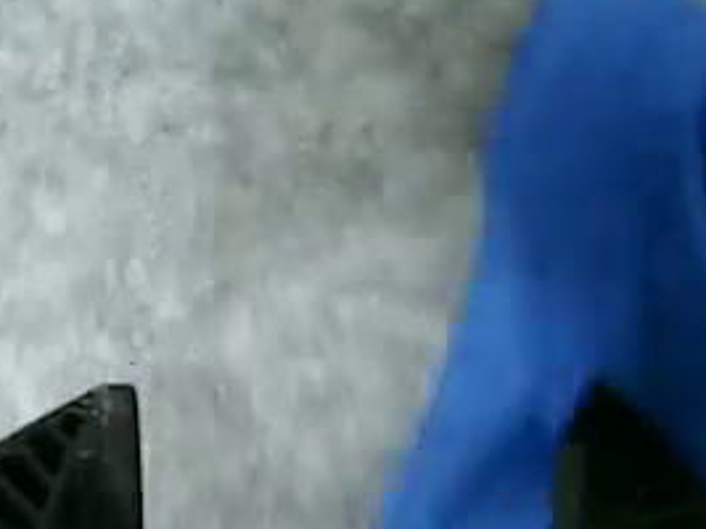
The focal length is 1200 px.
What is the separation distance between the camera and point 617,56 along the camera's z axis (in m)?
0.123

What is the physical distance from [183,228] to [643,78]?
1.95 inches

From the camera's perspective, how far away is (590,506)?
10.8 cm

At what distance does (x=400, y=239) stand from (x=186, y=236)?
2.4 centimetres

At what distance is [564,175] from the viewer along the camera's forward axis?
12.6 cm

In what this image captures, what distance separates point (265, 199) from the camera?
5.14 inches

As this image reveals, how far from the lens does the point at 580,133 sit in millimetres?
125

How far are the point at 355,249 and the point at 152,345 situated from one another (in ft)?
0.085

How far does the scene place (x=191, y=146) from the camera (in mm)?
126

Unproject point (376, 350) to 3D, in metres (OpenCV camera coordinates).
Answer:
(0.003, 0.010, 0.142)

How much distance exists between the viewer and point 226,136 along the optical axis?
4.97 inches

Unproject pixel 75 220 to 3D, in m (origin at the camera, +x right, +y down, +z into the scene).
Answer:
(-0.030, -0.005, 0.128)

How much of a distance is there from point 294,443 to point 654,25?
6.3cm

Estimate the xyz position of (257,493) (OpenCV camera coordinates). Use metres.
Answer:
(-0.012, 0.028, 0.151)

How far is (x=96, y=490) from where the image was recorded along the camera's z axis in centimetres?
11.3

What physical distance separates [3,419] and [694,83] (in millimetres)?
85

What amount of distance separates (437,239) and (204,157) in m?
0.028

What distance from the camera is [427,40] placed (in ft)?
0.407
